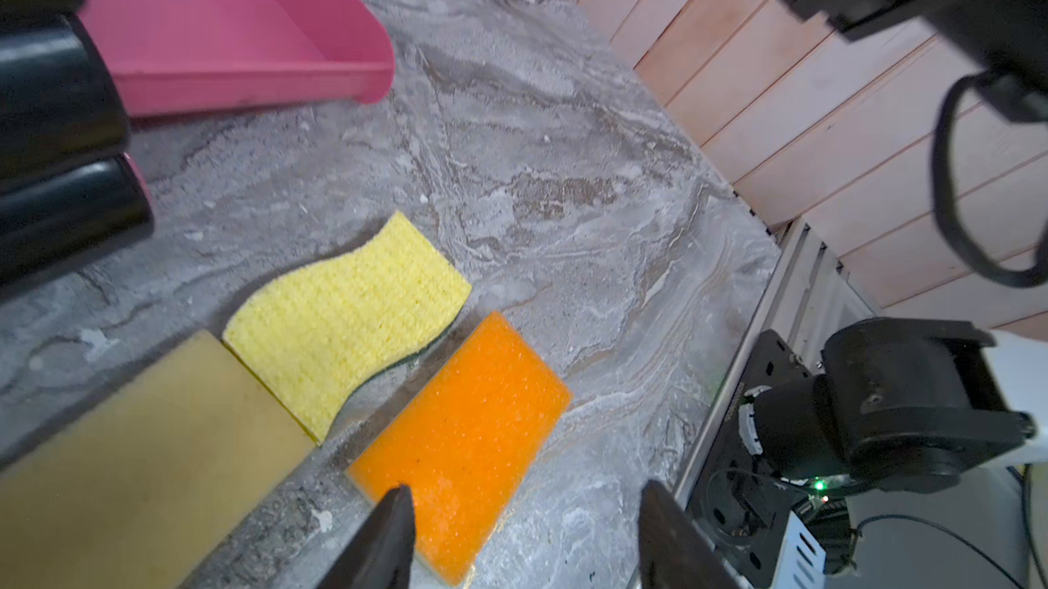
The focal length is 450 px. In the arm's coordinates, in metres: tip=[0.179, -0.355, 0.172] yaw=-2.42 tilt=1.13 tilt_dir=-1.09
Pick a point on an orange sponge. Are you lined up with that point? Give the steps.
Orange sponge: pixel (463, 434)
Spot straight below the gripper: (370, 543)
Offset right in the picture ≈ 0.035 m
Offset up in the picture ≈ 0.044 m
Picture right, in the arm's axes = (cos(yaw), sin(yaw)) = (cos(-2.42), sin(-2.42)) = (-0.751, -0.661)
Picture up, in the arm's axes = (-sin(yaw), cos(yaw)) = (0.661, -0.751)
Move = offset right × picture right + offset up × picture up = 0.035 × (-0.751, -0.661) + 0.044 × (0.661, -0.751) = (0.003, -0.056) m
New position = tip + move = (0.179, -0.355) + (0.003, -0.056) = (0.182, -0.411) m
Distance to move = √(0.003² + (-0.056)²) = 0.056 m
Lined up (within 0.02 m)? 0.056 ≥ 0.02, so no
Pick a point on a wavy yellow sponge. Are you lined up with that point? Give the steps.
Wavy yellow sponge: pixel (344, 315)
Spot straight below the gripper: (370, 543)
Offset right in the picture ≈ -0.035 m
Offset up in the picture ≈ 0.089 m
Picture right, in the arm's axes = (cos(yaw), sin(yaw)) = (cos(-2.42), sin(-2.42)) = (-0.751, -0.661)
Picture up, in the arm's axes = (-sin(yaw), cos(yaw)) = (0.661, -0.751)
Move = offset right × picture right + offset up × picture up = -0.035 × (-0.751, -0.661) + 0.089 × (0.661, -0.751) = (0.085, -0.044) m
New position = tip + move = (0.179, -0.355) + (0.085, -0.044) = (0.264, -0.399) m
Distance to move = √(0.085² + (-0.044)²) = 0.096 m
Lined up (within 0.02 m)? 0.096 ≥ 0.02, so no
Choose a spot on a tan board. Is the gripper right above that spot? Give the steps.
Tan board: pixel (84, 461)
Spot straight below the gripper: (370, 543)
Offset right in the picture ≈ -0.110 m
Offset up in the picture ≈ 0.020 m
Picture right, in the arm's axes = (cos(yaw), sin(yaw)) = (cos(-2.42), sin(-2.42)) = (-0.751, -0.661)
Picture up, in the arm's axes = (-sin(yaw), cos(yaw)) = (0.661, -0.751)
Move = offset right × picture right + offset up × picture up = -0.110 × (-0.751, -0.661) + 0.020 × (0.661, -0.751) = (0.096, 0.058) m
New position = tip + move = (0.179, -0.355) + (0.096, 0.058) = (0.275, -0.297) m
Distance to move = √(0.096² + 0.058²) = 0.112 m
Lined up (within 0.02 m)? 0.112 ≥ 0.02, so no
